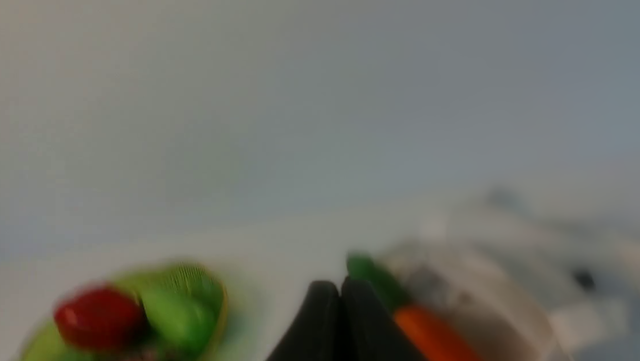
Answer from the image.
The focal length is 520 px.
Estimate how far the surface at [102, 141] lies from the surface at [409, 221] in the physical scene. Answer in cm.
36
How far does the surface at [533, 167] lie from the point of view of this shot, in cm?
58
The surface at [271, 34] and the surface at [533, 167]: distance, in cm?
32
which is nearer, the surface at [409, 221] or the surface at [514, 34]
surface at [514, 34]
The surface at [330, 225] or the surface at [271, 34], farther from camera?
surface at [330, 225]
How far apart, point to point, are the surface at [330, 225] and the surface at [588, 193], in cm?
29
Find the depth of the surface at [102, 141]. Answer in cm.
59
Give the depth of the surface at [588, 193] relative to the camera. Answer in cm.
56
